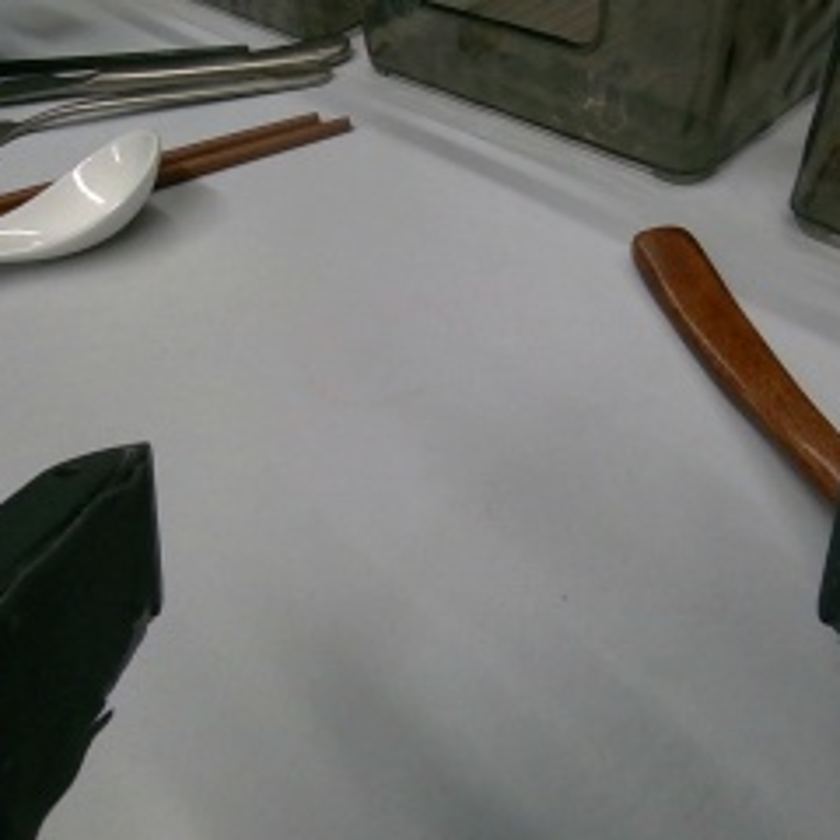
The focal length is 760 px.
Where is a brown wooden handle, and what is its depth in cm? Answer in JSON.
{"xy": [684, 281], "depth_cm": 18.4}
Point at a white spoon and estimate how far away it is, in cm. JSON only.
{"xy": [89, 201], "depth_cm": 23.7}
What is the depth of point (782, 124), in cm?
22.9
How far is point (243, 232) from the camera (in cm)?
23.7
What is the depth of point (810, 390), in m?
0.17
